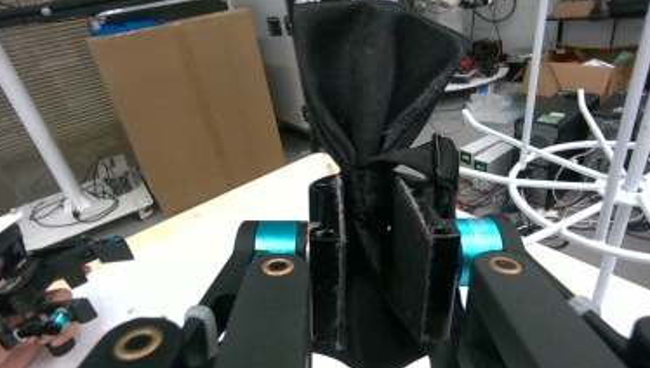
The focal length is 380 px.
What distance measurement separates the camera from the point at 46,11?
1509 millimetres

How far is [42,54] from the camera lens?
2153 mm

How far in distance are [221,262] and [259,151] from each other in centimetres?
170.4

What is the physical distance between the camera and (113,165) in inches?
85.40

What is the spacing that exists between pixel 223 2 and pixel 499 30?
7.204ft

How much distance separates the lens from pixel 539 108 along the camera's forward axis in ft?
4.91

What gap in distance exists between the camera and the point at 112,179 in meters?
2.05

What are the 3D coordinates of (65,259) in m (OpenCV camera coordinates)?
(-0.275, 0.080, 0.396)

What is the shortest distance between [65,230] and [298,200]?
1.73 meters

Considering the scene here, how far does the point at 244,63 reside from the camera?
6.498 ft

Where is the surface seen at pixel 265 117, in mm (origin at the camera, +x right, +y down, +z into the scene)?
(-337, -375, 2132)

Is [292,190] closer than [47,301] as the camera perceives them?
No

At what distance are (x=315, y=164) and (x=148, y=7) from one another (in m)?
1.63

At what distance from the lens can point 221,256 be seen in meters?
0.52

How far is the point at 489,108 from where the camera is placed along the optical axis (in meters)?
2.54

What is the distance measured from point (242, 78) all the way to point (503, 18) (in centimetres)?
220.7

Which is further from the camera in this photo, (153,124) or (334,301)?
(153,124)

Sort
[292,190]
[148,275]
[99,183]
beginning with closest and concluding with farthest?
[148,275]
[292,190]
[99,183]

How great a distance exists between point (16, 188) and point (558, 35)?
11.978 feet

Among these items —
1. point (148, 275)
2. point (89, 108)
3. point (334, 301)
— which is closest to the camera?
point (334, 301)

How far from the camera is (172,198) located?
1978 mm

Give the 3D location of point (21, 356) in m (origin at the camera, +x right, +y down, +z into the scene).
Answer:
(-0.321, 0.183, 0.394)

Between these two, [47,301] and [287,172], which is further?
[287,172]
